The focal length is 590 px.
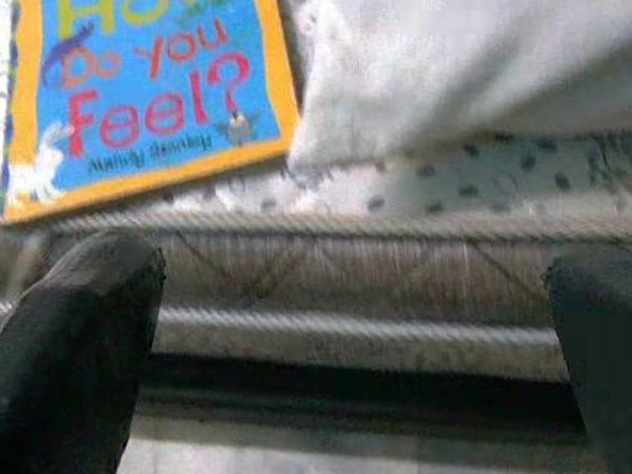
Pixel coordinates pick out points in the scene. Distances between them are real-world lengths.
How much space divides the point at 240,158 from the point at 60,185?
0.101 metres

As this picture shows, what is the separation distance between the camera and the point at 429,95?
22.2 cm

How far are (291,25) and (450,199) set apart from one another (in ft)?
0.471

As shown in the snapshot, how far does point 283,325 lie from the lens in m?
0.334

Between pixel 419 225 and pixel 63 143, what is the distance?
20.1 centimetres

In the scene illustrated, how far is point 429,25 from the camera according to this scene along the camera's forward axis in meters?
0.215

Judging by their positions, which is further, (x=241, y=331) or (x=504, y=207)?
(x=241, y=331)

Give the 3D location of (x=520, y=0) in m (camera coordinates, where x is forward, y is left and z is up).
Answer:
(0.199, -0.068, 0.078)

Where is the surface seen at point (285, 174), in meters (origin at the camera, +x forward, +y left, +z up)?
(0.305, 0.016, 0.032)

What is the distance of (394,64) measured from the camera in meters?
0.224

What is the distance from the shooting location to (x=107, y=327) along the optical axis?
73 millimetres

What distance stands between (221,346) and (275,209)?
155mm

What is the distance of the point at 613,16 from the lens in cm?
18.9

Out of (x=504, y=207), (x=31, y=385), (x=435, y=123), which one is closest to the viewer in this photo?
(x=31, y=385)

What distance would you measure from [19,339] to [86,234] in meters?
0.274

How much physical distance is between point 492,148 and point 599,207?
54 mm

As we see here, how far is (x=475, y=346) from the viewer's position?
320 mm

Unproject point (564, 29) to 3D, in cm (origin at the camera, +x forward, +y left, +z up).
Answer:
(19.6, -8.1, 6.8)

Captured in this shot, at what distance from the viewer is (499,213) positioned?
266 millimetres

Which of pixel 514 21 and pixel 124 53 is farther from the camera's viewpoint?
pixel 124 53

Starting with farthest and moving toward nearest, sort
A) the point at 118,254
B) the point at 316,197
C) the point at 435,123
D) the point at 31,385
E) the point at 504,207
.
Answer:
the point at 316,197, the point at 504,207, the point at 435,123, the point at 118,254, the point at 31,385

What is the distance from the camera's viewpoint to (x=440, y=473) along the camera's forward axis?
0.622 metres

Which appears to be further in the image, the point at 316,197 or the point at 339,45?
the point at 316,197
